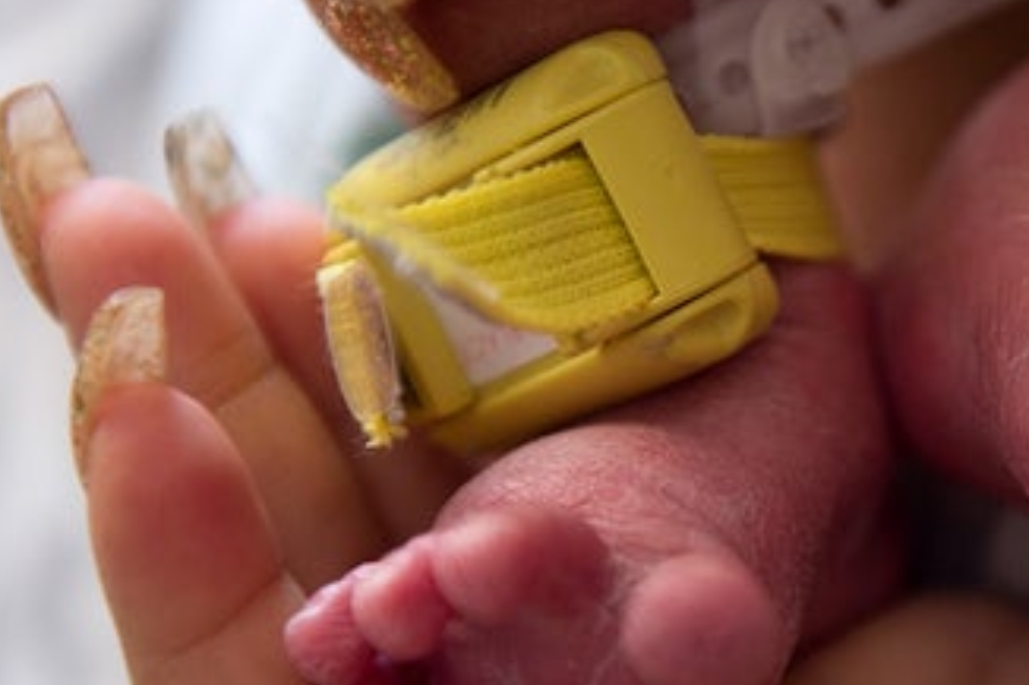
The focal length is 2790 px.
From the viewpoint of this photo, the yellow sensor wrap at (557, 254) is 0.257 metres away.
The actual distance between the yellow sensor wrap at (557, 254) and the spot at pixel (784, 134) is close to 0.036 metres.
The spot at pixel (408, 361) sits 0.267 metres from the camera.
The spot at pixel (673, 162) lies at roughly 0.261 metres from the camera.
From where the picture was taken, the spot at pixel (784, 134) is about 0.283 metres away.
